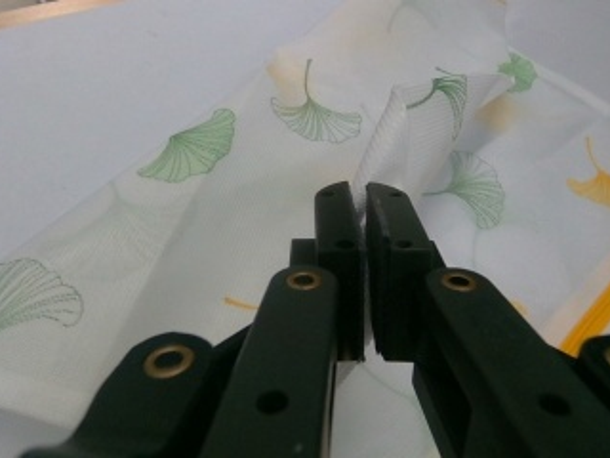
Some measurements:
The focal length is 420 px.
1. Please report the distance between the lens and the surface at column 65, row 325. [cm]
17.0
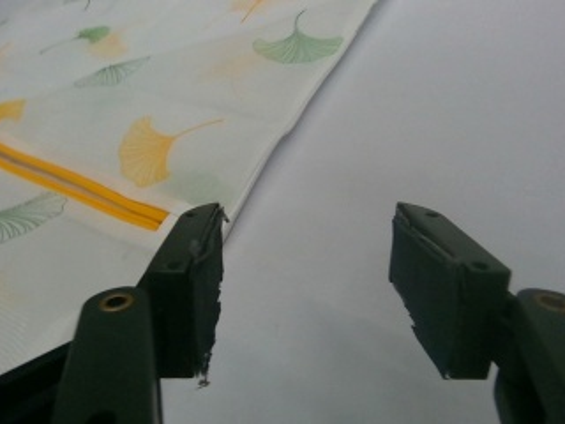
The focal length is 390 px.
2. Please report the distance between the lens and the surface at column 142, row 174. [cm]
20.7
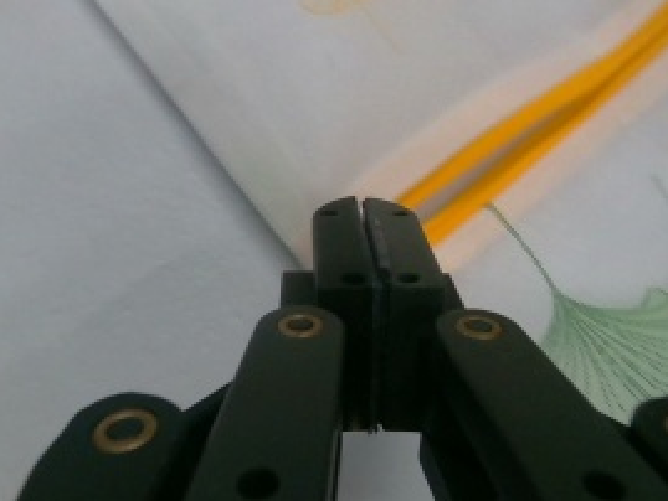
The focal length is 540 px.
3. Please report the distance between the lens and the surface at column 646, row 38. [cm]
17.3
